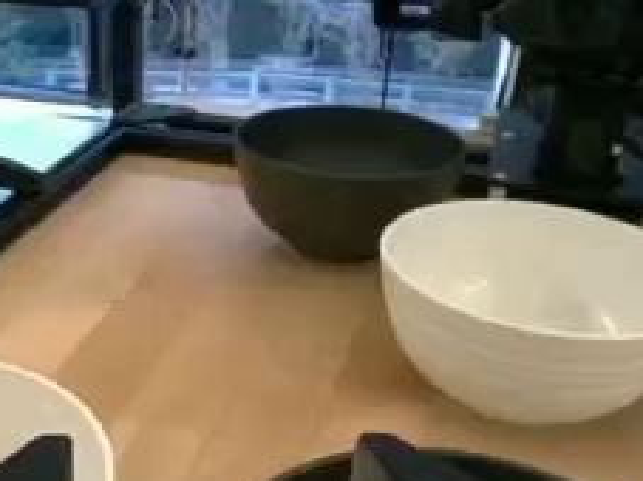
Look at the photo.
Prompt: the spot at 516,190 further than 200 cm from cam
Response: No.

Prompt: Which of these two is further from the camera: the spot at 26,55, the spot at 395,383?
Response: spot at 26,55

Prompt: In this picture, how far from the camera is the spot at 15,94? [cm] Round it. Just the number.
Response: 356

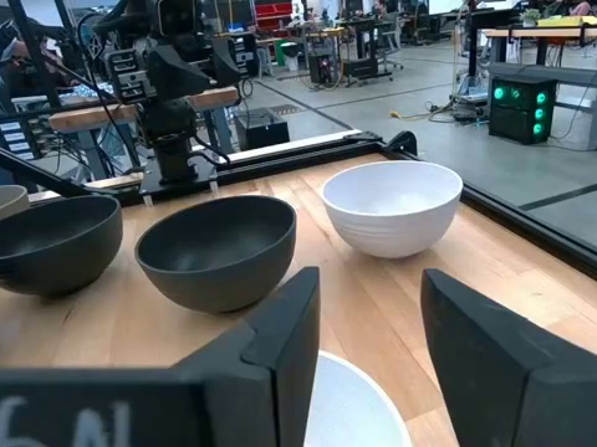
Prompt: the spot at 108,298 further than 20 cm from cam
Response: Yes.

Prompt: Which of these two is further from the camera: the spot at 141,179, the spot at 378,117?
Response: spot at 378,117

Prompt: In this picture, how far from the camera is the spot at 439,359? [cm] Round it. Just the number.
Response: 9

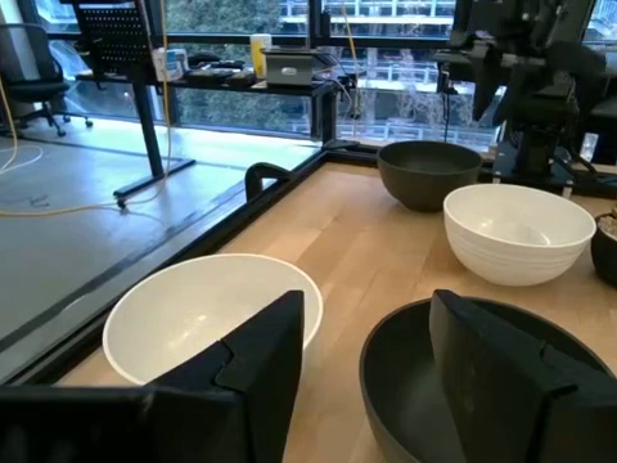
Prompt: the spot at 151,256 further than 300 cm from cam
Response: No.

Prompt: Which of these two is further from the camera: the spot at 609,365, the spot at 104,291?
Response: spot at 104,291

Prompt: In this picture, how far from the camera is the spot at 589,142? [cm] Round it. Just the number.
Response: 96

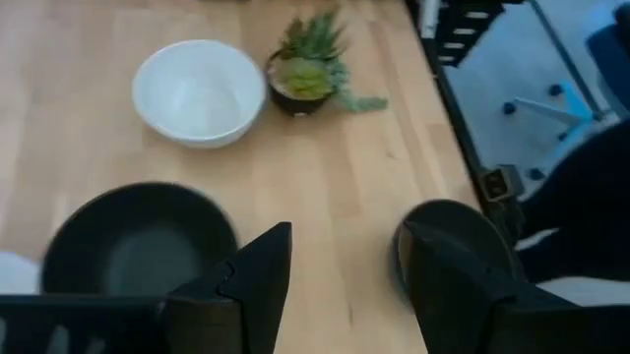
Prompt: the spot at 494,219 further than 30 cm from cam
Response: Yes.

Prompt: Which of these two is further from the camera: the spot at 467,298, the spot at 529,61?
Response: spot at 529,61

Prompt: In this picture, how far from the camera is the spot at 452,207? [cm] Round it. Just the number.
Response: 39

